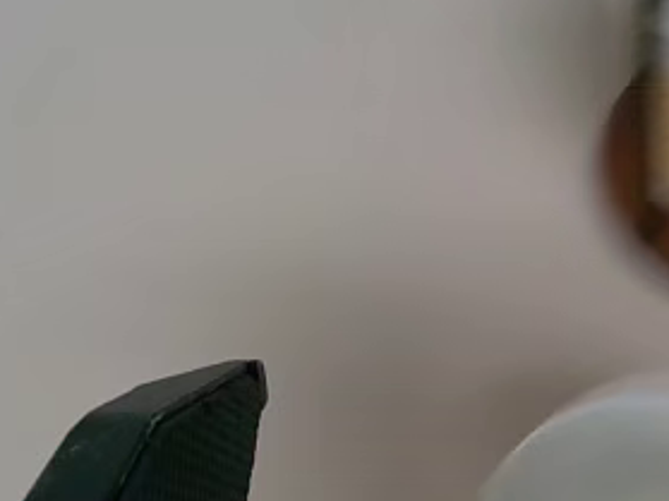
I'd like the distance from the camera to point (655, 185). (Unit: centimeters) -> 28.6 centimeters
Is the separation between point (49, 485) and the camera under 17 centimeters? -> Yes
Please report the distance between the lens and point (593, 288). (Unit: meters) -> 0.293 meters
